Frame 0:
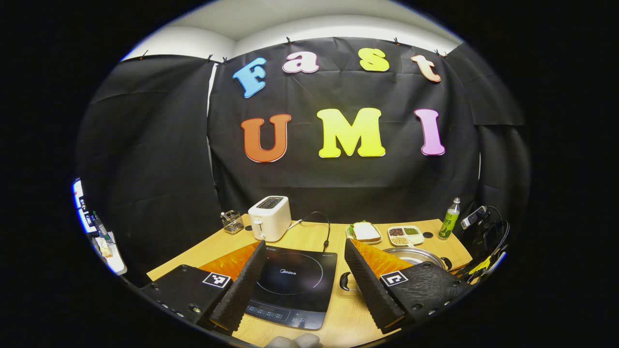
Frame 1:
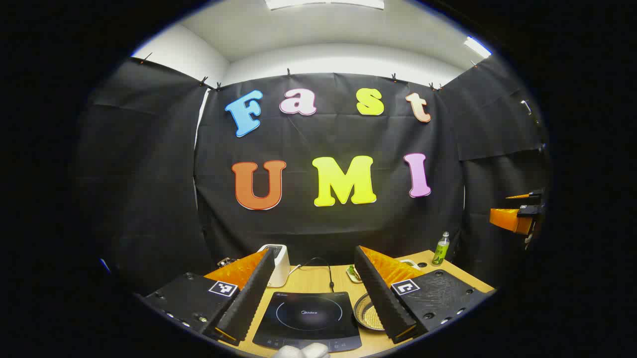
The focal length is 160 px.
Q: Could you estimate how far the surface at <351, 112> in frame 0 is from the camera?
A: approx. 695 mm
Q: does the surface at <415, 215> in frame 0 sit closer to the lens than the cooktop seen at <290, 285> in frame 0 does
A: no
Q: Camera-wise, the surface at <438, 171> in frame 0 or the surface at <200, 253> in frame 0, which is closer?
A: the surface at <200, 253> in frame 0
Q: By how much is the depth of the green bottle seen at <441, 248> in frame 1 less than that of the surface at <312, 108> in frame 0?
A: 254 mm
